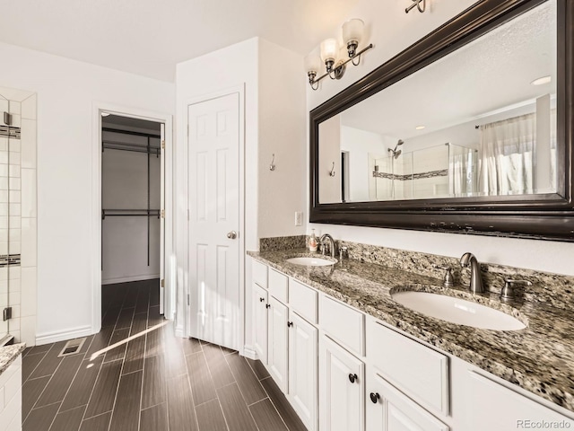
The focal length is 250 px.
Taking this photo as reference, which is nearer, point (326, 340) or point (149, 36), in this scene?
point (326, 340)

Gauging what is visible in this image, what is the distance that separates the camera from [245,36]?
6.77 feet

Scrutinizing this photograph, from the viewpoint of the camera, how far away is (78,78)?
244cm

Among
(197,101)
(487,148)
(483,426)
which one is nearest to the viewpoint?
(483,426)

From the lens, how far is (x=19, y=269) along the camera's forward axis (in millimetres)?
2197

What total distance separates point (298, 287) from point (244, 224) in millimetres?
888

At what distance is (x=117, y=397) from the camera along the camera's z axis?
5.28ft

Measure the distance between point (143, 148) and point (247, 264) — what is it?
3268mm

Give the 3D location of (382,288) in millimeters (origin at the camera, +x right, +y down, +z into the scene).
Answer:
(409, 313, 1081)

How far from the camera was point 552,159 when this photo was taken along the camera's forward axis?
0.88m

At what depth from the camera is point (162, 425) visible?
4.59ft

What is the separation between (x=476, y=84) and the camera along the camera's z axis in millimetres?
1094

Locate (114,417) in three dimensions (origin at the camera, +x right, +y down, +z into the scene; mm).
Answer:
(-989, 1158, 1447)

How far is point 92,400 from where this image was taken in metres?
1.59

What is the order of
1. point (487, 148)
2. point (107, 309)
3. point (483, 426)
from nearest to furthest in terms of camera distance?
1. point (483, 426)
2. point (487, 148)
3. point (107, 309)

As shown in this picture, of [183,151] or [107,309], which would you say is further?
[107,309]

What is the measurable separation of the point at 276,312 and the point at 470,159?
134 cm

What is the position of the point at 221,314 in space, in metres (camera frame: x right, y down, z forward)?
(-0.58, 0.87, 2.21)

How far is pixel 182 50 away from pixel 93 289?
2.41m

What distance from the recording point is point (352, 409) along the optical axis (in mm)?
1013

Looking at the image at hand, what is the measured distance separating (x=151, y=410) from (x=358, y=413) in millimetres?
1263

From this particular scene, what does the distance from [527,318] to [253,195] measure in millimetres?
1716

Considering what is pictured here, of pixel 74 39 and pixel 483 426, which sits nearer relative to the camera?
pixel 483 426
